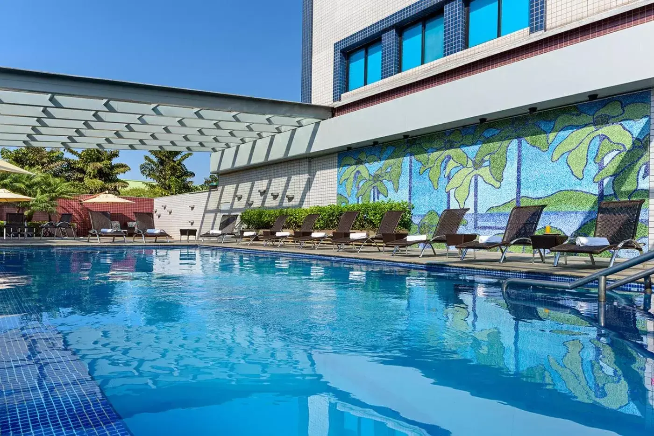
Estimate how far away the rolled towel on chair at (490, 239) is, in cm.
780.9
